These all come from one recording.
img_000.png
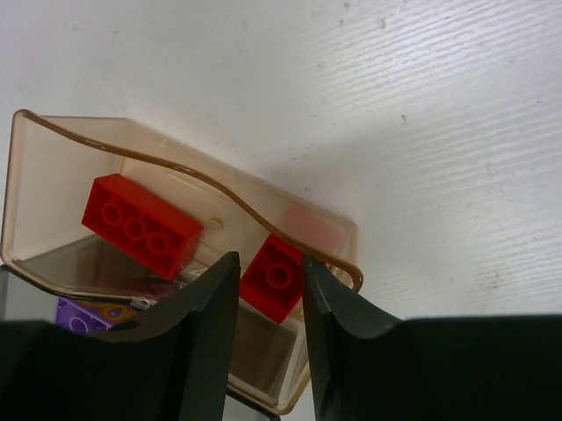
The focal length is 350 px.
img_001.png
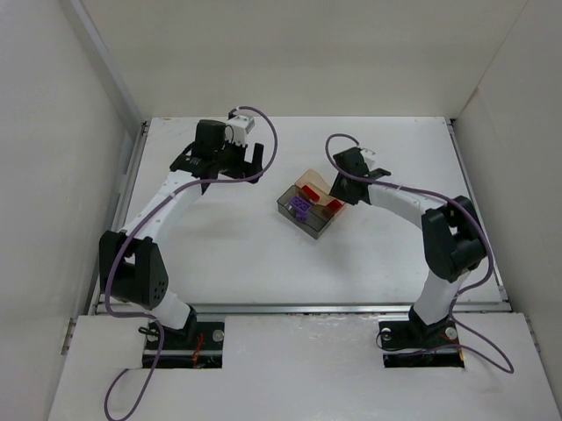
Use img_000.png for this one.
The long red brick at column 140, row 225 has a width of 3.6cm.
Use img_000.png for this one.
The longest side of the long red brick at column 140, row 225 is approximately 6.5cm.
